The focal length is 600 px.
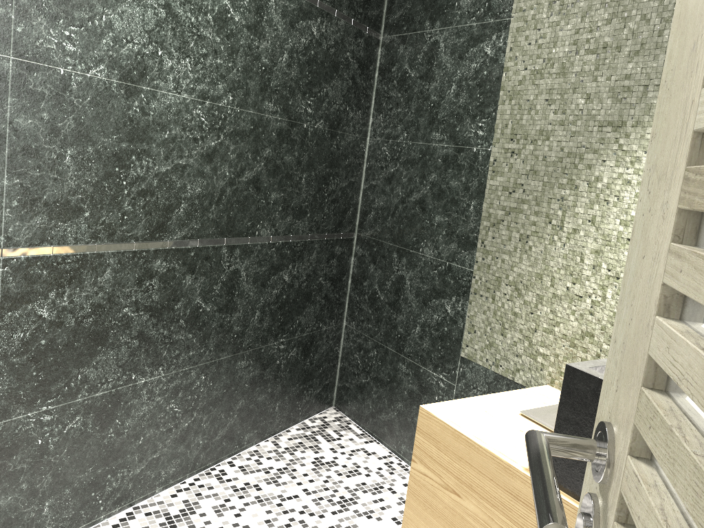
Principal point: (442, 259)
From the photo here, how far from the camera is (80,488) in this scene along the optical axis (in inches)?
85.1

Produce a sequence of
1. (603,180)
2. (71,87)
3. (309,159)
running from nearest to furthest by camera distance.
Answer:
(71,87) → (603,180) → (309,159)

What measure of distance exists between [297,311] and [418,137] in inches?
43.4

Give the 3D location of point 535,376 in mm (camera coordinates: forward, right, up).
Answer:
(2428, 379, -472)

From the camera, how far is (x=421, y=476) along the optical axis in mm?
1953

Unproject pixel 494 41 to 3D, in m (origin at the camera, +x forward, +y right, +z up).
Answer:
(2.67, 0.23, 0.97)

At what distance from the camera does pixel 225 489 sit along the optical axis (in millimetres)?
2613

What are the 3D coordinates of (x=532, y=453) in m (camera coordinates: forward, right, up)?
(0.57, 0.09, -0.19)

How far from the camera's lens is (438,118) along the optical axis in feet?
9.70

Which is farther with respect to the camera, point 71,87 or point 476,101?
point 476,101

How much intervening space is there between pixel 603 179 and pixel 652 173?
1.65m

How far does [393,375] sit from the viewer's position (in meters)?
3.20

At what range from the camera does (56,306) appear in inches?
76.8

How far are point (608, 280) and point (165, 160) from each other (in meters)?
1.69

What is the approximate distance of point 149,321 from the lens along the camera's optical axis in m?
2.30

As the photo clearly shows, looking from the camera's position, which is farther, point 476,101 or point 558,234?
point 476,101

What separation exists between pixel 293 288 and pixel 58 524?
1.38m

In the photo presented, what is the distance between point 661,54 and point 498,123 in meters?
0.78

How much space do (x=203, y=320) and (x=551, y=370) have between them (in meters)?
1.47

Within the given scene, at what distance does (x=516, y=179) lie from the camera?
8.32 feet

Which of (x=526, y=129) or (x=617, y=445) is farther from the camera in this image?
(x=526, y=129)

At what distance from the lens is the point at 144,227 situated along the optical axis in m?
2.19

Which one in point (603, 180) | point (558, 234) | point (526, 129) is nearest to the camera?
point (603, 180)
